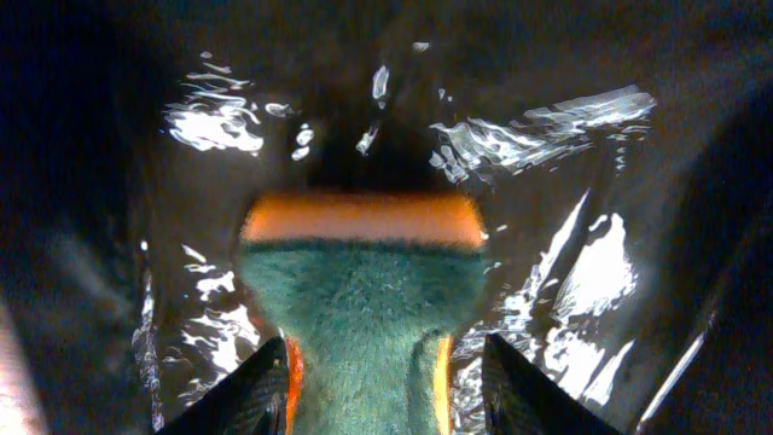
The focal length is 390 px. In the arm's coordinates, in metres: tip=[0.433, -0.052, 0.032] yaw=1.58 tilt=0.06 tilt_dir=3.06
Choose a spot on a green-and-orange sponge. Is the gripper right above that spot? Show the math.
Green-and-orange sponge: pixel (364, 290)
Going straight down, the gripper lands at: (384, 356)
Error right in the image ~ -0.005 m
Error up in the image ~ 0.018 m
Image right, in the arm's axes = (cos(yaw), sin(yaw)) = (cos(1.58), sin(1.58)) = (-0.009, 1.000)
Image up, in the arm's axes = (-sin(yaw), cos(yaw)) = (-1.000, -0.009)
Move = error right * image right + error up * image up = -0.005 * (-0.009, 1.000) + 0.018 * (-1.000, -0.009) = (-0.018, -0.005) m
Target = tip + move = (0.433, -0.052) + (-0.018, -0.005) = (0.415, -0.057) m
Length of the move = sqrt((-0.018)**2 + (-0.005)**2) = 0.019 m
Lined up (within 0.02 m)? 0.019 < 0.02, so yes
